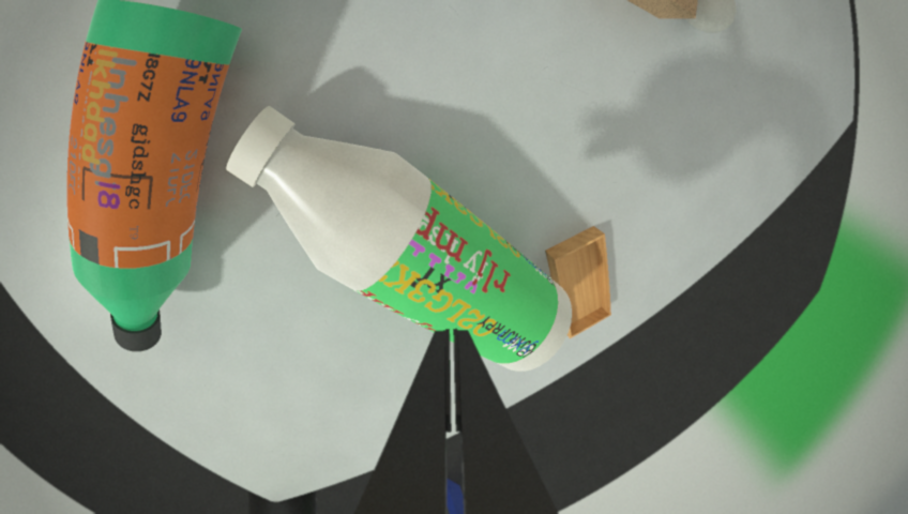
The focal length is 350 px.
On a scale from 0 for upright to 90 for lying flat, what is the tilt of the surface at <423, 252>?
72°.

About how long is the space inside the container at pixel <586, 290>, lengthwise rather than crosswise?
0.074 metres.

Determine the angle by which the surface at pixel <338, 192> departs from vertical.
58°.

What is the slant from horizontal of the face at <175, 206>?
66°.

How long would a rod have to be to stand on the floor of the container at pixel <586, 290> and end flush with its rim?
0.011 metres.

